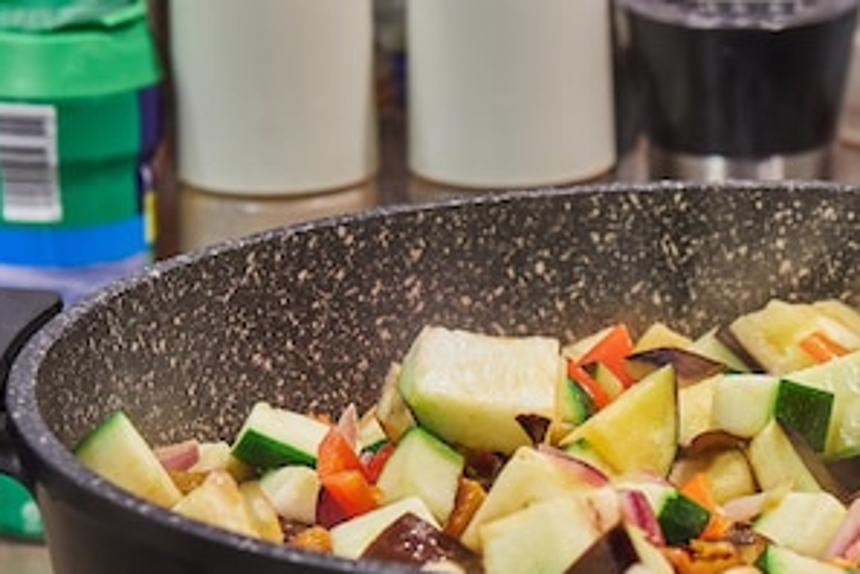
### What's the z-distance of the eggplant piece at x=418, y=546 from the camera? In cm, please.
88.5 centimetres

